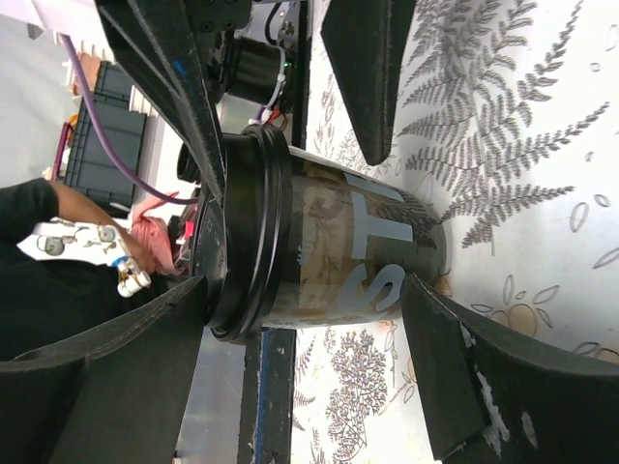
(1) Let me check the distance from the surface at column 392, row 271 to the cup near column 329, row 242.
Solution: ~3.4 centimeters
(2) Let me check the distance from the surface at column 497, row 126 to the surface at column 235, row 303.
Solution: ~12.9 centimeters
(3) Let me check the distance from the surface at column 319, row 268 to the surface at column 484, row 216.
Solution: ~7.7 centimeters
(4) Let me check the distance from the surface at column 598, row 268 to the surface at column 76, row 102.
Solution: ~281.1 centimeters
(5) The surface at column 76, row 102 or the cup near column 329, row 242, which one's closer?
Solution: The cup near column 329, row 242
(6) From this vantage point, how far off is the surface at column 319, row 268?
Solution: ~13.4 centimeters
